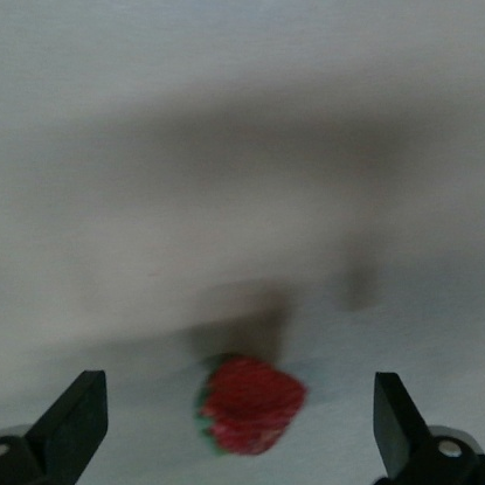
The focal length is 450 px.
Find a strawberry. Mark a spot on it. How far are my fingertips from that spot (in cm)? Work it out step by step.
Where the fingertips would meet: at (241, 382), depth: about 16.4 cm
Strawberry: at (251, 399), depth: about 14.7 cm
Forward = object depth - fingertip depth = 14.7 - 16.4 = -1.7 cm
Right of the fingertips: about 0.4 cm
Down from the fingertips: about -0.1 cm
Distance = sqrt(forward^2 + right^2 + down^2) = sqrt((-1.7)^2 + 0.4^2 + (-0.1)^2) = 1.7 cm
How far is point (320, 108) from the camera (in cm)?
13.4
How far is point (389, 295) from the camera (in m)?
0.157
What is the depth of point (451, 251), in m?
0.151
